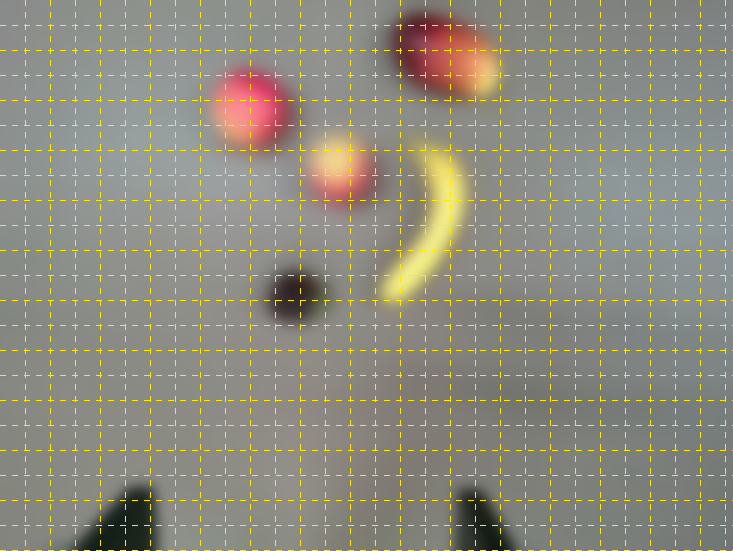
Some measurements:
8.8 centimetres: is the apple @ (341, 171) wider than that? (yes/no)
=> No.
